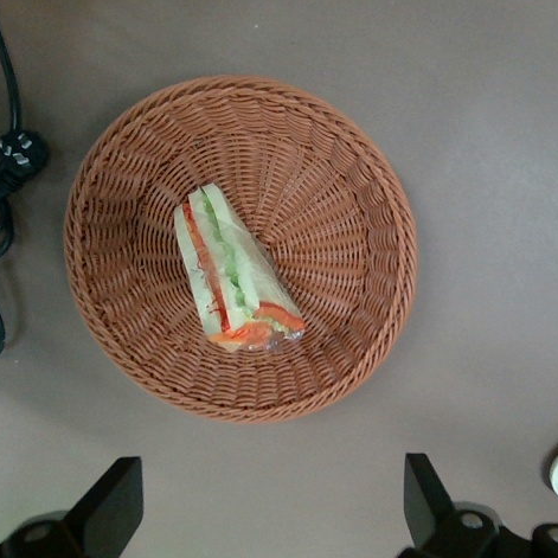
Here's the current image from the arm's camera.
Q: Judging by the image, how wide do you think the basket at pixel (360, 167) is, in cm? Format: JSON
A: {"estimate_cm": 29.1}
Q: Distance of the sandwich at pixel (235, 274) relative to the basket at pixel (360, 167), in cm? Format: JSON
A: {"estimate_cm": 13.2}
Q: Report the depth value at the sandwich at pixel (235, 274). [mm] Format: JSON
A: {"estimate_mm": 331}
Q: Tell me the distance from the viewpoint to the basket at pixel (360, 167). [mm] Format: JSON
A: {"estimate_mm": 369}
